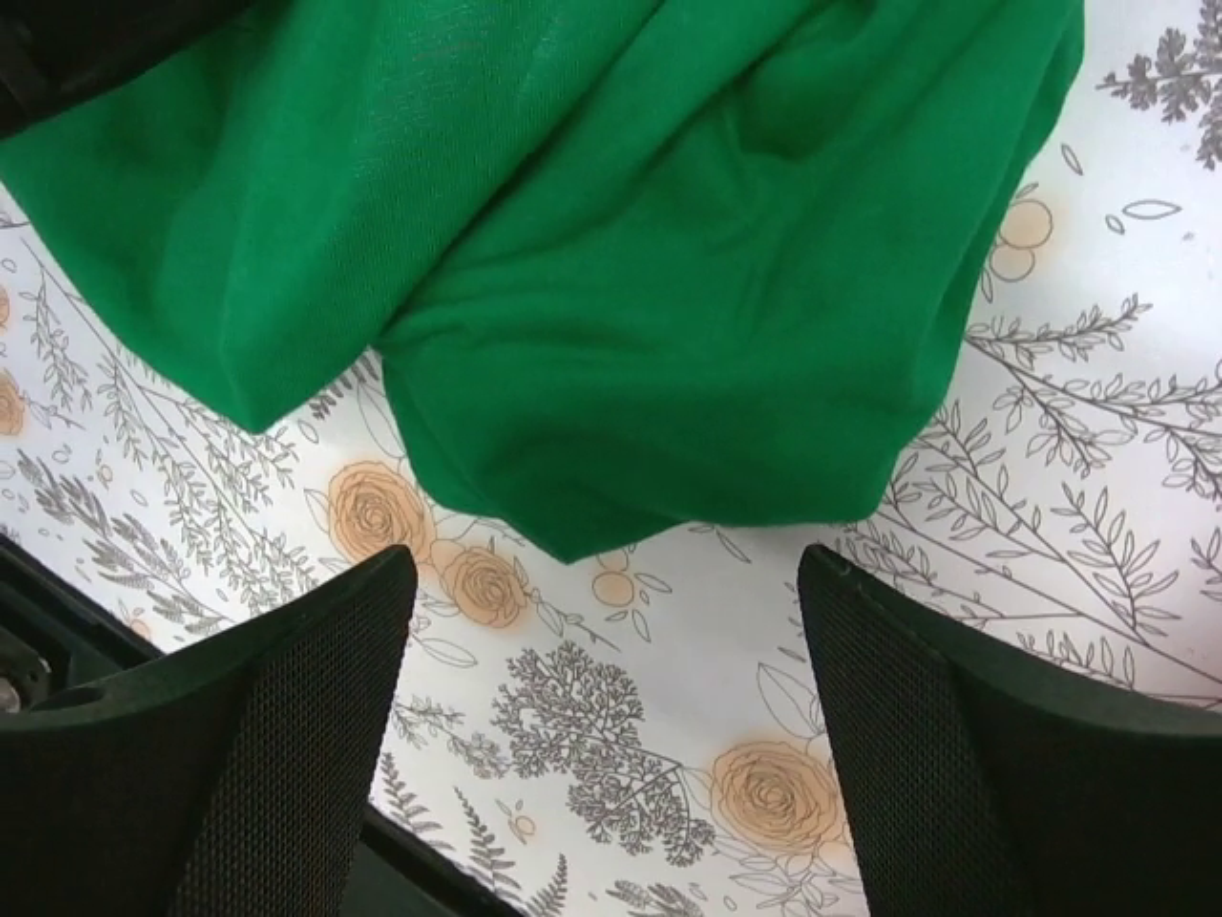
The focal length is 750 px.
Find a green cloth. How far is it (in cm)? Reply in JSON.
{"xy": [655, 249], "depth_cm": 15.7}
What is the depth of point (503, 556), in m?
0.225
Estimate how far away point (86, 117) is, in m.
0.178
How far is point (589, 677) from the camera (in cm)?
22.8
